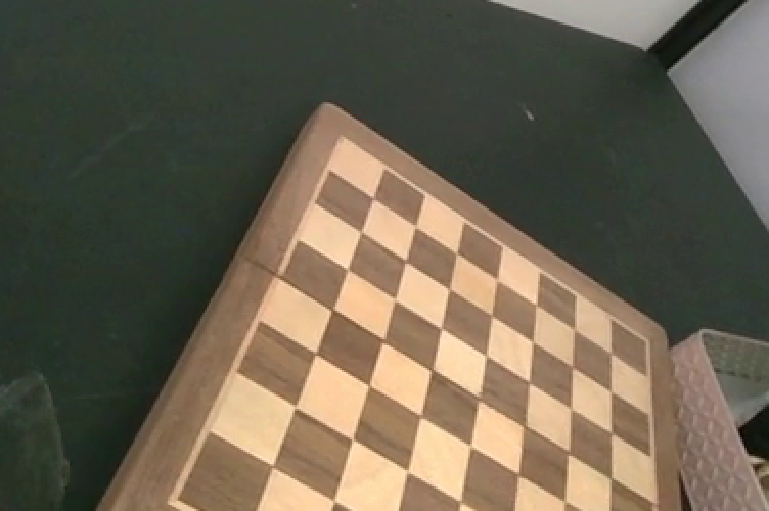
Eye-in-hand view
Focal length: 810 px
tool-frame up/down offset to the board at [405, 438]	Down by 205 mm
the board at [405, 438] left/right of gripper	Left
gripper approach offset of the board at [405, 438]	206 mm
